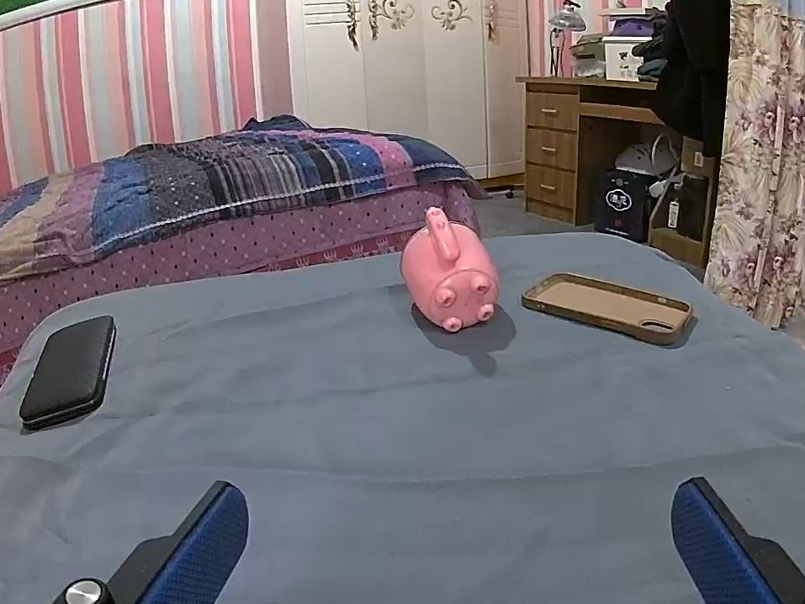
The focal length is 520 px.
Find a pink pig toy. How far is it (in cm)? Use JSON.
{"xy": [451, 278], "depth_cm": 40.9}
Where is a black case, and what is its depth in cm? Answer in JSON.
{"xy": [68, 372], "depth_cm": 35.6}
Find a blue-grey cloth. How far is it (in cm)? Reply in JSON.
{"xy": [458, 446], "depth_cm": 30.6}
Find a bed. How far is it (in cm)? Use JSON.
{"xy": [138, 210], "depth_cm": 102.6}
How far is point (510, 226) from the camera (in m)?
2.504
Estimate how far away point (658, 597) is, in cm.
20.4
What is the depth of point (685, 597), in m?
0.201
